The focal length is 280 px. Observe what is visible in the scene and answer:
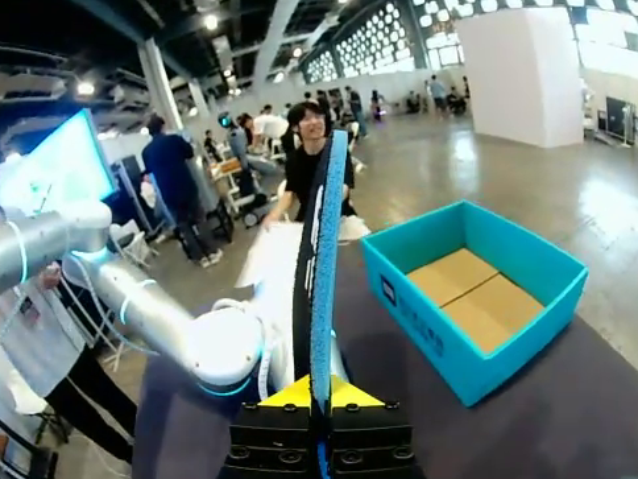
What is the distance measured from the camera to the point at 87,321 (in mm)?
1966

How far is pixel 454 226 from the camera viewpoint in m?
0.638

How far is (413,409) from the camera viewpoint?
35.8 centimetres

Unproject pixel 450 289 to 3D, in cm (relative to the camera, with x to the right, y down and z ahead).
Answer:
(29.3, 10.6, 56.4)

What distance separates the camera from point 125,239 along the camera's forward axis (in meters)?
2.864

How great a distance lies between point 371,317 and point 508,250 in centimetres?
34.8

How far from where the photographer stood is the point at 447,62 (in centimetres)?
537.9

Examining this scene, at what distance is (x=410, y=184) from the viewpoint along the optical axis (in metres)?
3.481

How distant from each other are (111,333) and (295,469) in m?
3.150

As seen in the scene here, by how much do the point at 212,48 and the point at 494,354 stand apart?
7777 millimetres

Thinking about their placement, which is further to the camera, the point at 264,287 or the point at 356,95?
the point at 356,95

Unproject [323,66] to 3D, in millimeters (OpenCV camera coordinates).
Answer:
(104, -4677, 6439)

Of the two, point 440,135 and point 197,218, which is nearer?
point 197,218

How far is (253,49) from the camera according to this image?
5.916 m

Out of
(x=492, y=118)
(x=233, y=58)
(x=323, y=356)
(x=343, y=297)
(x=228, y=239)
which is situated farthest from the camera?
(x=233, y=58)

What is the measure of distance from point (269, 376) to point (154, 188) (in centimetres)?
288.4

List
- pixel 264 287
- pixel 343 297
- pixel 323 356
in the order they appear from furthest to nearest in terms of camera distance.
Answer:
pixel 343 297 > pixel 264 287 > pixel 323 356

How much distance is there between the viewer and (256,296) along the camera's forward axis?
1.221ft

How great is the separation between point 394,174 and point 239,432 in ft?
13.712

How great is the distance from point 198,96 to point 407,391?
299.16 inches

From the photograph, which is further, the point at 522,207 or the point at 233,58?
the point at 233,58

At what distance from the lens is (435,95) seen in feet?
20.128

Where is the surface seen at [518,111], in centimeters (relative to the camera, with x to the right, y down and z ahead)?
(381.4, -265.1, 395.8)
